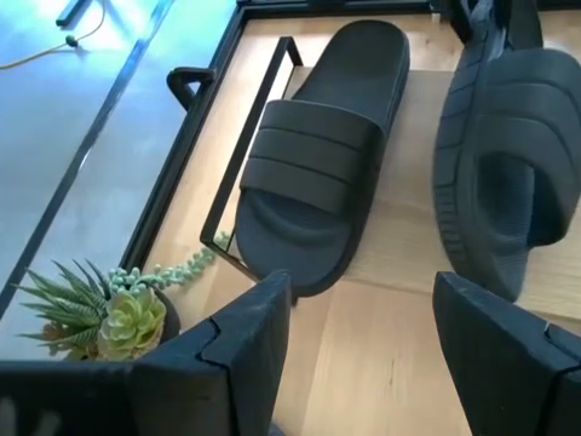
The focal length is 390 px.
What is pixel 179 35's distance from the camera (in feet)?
7.335

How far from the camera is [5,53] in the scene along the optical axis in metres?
2.596

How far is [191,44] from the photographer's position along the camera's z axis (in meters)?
2.173

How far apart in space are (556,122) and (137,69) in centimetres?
236.0

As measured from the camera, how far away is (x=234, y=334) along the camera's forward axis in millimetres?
70

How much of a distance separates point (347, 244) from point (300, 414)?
206 millimetres

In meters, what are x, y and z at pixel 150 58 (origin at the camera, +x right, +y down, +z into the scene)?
(-0.767, -0.877, 2.210)

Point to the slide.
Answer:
(522,158)

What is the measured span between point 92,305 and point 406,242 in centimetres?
29.4

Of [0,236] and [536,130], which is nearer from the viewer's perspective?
[536,130]

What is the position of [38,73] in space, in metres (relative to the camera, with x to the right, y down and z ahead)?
(-1.489, -0.856, 2.410)

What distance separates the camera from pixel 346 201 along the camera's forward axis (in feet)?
0.787

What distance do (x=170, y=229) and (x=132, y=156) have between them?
153.1cm

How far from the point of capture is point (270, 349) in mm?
85

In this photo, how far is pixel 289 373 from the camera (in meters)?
0.384

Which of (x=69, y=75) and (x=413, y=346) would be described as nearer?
(x=413, y=346)

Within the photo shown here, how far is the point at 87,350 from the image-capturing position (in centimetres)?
38.4

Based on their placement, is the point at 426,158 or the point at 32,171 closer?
the point at 426,158
